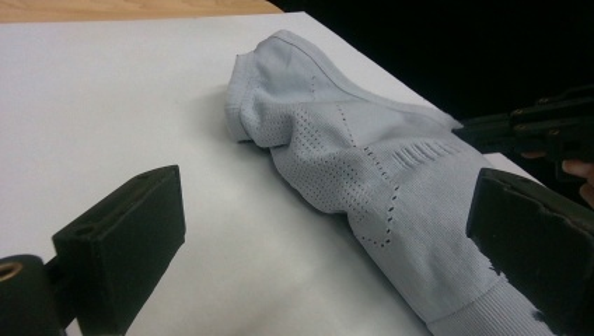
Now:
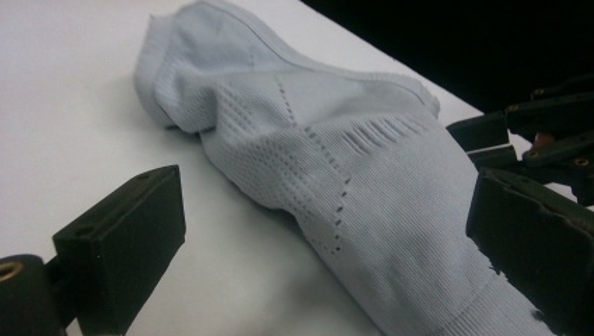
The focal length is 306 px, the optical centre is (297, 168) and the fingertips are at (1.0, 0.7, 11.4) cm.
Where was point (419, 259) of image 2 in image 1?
[454, 248]
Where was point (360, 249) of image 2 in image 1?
[407, 239]
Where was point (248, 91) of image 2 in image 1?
[318, 118]
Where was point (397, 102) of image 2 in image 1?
[433, 131]
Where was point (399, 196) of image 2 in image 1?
[438, 200]
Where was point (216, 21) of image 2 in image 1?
[286, 54]
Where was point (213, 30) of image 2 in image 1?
[284, 62]
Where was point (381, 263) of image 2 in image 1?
[424, 251]
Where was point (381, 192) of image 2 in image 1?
[424, 197]
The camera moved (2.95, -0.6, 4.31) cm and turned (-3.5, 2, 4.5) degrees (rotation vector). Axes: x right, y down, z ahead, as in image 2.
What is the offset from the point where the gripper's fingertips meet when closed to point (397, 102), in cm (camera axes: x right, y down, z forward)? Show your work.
In image 1: (433, 131)
Lens distortion: small
With the camera's turn undone = (433, 131) rotated by (3.5, -2, -4.5) degrees = (418, 102)
Disparity in x = 418 - 397 = 21 px
Pixels from centre = 418 - 297 = 121 px
Depth = (focal length · move right - pixels from centre · move ahead) / disparity = (306 · 2.95 - 121 · 4.31) / 21 = (902.7 - 521.51) / 21 = 381.19 / 21 = 18.2 cm
Right of the camera = (x - centre x) · depth / focal length = (397 - 297) · 18.2 / 306 = 5.9 cm
Down from the camera = (y - centre y) · depth / focal length = (102 - 168) · 18.2 / 306 = -3.9 cm
From the fingertips = (right, down, depth) - fingertips = (5.9, -3.9, 18.2) - (1.0, 0.7, 11.4) = (4.9, -4.6, 6.8) cm
Between the fingers? no
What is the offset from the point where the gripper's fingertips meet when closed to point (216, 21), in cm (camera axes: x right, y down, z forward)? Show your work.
In image 1: (286, 54)
Lens distortion: small
With the camera's turn undone = (286, 54) rotated by (3.5, -2, -4.5) degrees = (265, 34)
Disparity in x = 265 - 216 = 49 px
Pixels from centre = 265 - 297 = -32 px
Depth = (focal length · move right - pixels from centre · move ahead) / disparity = (306 · 2.95 - (-32) · 4.31) / 49 = (902.7 - (-137.92)) / 49 = 1040.62 / 49 = 21.2 cm
Right of the camera = (x - centre x) · depth / focal length = (216 - 297) · 21.2 / 306 = -5.6 cm
Down from the camera = (y - centre y) · depth / focal length = (21 - 168) · 21.2 / 306 = -10.2 cm
From the fingertips = (right, down, depth) - fingertips = (-5.6, -10.2, 21.2) - (1.0, 0.7, 11.4) = (-6.6, -10.9, 9.8) cm
Between the fingers? no
